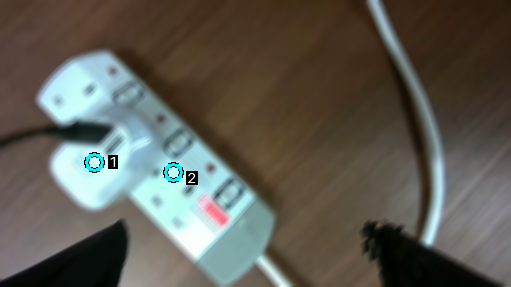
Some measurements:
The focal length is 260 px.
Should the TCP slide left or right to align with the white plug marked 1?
left
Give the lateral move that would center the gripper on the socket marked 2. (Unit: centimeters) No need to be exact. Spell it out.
left six centimetres
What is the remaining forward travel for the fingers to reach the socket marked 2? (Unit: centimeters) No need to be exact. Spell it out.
nine centimetres
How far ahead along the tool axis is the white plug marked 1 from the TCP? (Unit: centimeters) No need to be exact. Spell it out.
seven centimetres
